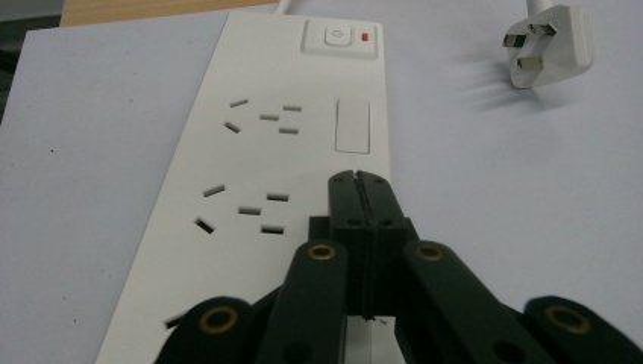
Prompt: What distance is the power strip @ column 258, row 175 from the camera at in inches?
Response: 5.0

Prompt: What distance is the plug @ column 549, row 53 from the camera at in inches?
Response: 6.6

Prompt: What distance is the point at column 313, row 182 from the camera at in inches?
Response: 4.9

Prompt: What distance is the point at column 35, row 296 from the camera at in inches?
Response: 4.8

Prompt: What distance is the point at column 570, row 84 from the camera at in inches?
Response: 7.8

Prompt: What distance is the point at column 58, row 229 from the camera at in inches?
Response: 5.4

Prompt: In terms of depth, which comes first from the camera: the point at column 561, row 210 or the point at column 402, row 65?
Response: point at column 561, row 210

